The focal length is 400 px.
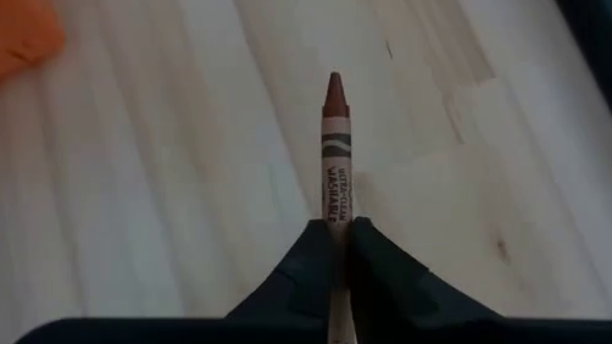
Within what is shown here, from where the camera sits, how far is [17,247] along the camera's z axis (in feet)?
0.51

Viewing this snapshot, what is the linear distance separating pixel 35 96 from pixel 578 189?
0.749ft

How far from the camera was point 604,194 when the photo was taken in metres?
0.15

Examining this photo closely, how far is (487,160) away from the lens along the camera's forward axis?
0.520 feet

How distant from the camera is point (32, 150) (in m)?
0.16

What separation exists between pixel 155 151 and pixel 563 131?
0.550 ft

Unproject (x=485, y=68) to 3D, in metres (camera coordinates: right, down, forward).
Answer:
(0.076, -0.044, 0.166)

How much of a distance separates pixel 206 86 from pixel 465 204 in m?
0.12

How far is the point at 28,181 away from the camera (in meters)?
0.16

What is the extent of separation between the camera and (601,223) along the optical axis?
153 millimetres

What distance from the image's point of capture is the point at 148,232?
0.507ft

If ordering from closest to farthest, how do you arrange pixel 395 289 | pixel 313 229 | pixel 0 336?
pixel 395 289 < pixel 313 229 < pixel 0 336

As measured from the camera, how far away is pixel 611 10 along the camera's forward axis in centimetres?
15.3

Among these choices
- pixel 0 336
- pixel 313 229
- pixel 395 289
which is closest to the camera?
pixel 395 289

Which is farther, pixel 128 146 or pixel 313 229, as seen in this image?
pixel 128 146

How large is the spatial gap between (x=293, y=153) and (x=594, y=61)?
13.2 cm

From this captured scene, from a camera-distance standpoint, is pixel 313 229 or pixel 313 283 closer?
pixel 313 283

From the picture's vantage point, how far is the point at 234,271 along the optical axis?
151mm

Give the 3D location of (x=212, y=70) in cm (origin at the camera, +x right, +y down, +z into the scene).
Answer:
(-4.0, -4.4, 16.7)

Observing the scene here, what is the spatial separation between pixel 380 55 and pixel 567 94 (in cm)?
7.9

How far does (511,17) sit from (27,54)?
0.20m

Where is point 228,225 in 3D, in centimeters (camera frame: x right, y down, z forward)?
(-3.1, 2.1, 15.5)
